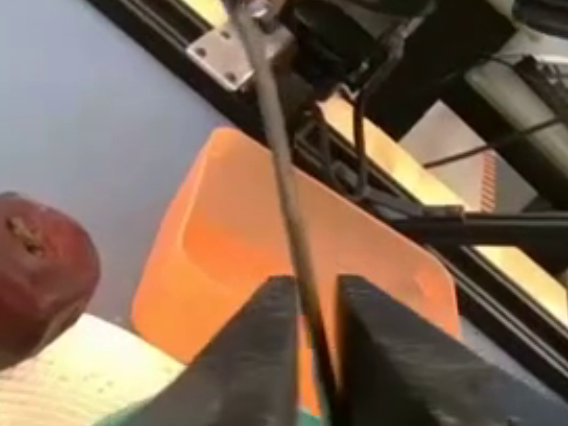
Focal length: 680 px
What's the range from the camera to the small red fruit @ (13, 278)? Answer: 24.3 centimeters
How far from the camera would you say the spot at pixel (145, 349) is? Answer: 34.3 centimeters
What's the distance from my viewpoint to the spot at pixel (445, 182)? Answer: 71.8 centimeters
